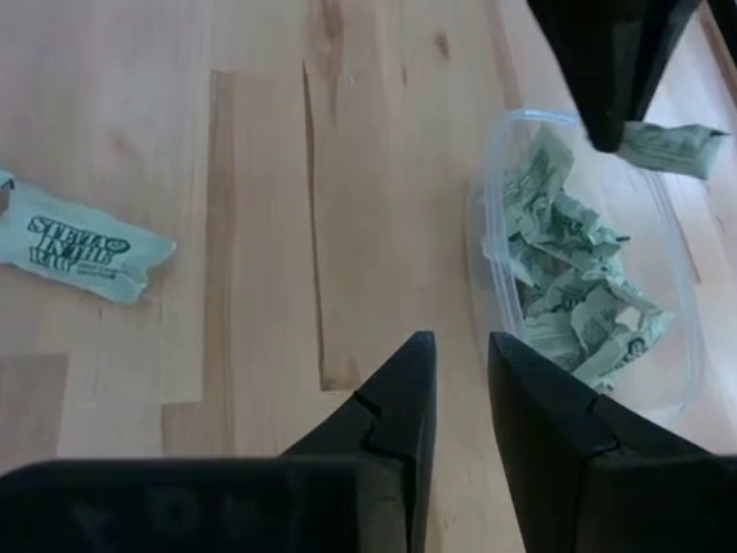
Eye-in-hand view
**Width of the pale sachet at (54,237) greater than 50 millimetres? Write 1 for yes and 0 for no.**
0

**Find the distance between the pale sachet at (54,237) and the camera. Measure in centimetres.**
18.0

